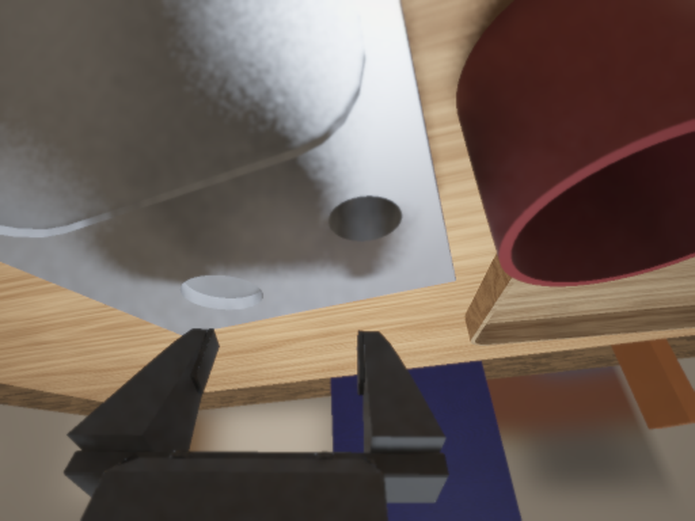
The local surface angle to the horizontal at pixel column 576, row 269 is 89°.
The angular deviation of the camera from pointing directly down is 59°.
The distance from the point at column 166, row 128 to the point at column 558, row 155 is 3.6in.
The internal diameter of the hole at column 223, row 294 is 1.4in.
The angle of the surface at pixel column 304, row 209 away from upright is 90°.
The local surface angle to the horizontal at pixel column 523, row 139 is 89°.
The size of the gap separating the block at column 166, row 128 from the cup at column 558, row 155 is 0.5in.
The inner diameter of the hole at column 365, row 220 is 1.0in.
